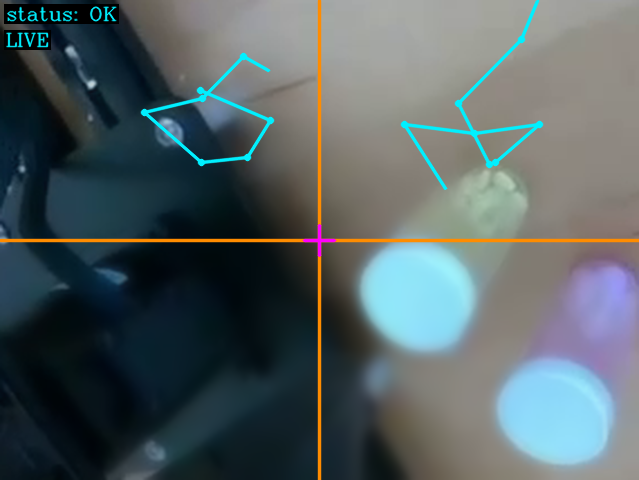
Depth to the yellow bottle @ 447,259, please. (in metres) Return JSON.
{"estimate_m": 0.160}
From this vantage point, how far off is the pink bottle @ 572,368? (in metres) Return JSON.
{"estimate_m": 0.158}
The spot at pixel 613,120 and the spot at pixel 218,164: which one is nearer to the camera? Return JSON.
{"estimate": "spot at pixel 613,120"}
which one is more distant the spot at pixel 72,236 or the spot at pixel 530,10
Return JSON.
{"estimate": "spot at pixel 72,236"}
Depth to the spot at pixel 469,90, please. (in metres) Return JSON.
{"estimate_m": 0.201}
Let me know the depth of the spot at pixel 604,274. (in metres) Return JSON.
{"estimate_m": 0.195}
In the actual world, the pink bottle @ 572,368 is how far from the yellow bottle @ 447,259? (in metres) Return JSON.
{"estimate_m": 0.038}
